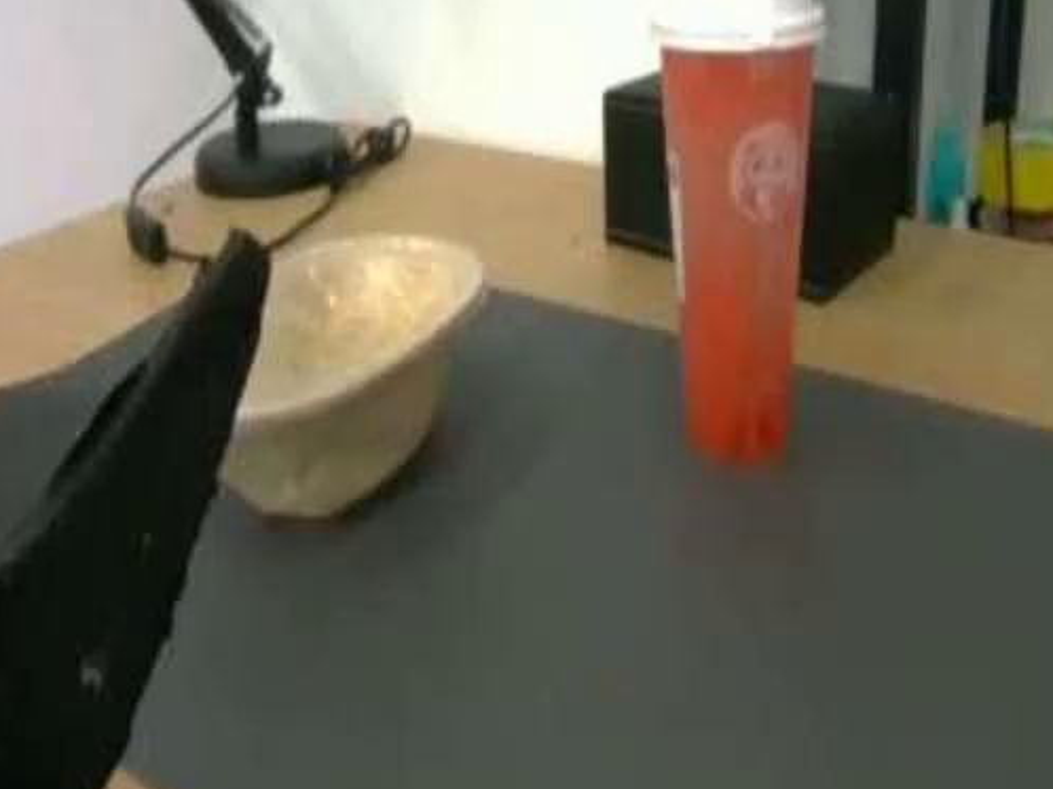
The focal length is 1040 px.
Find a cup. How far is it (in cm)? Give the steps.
Position in the image: (734, 229)
Edge pixels: (667, 167), (806, 179)
Apparent span = √((806 - 667)² + (179 - 167)²) = 140 px
Real span ≈ 7.0 cm
Distance = focal length · real span / apparent span = 1040 · 7.0 / 140 = 52.0 cm
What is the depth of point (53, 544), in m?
0.080
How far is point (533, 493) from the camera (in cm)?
52.9
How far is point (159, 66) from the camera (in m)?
1.264
